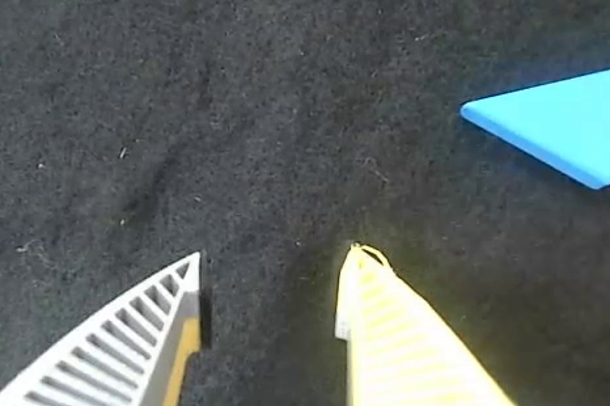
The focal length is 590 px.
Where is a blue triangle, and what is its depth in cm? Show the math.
Pixel: (581, 121)
Edge pixels: (561, 79), (585, 185)
Span in the image = √((585 - 561)² + (185 - 79)²) = 109 px
Physical span ≈ 2.3 cm
Distance from the camera = focal length × physical span / span in the image = 590 × 2.3 / 109 = 12.4 cm
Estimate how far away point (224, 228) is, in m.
0.149
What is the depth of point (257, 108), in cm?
15.3
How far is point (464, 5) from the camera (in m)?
0.146
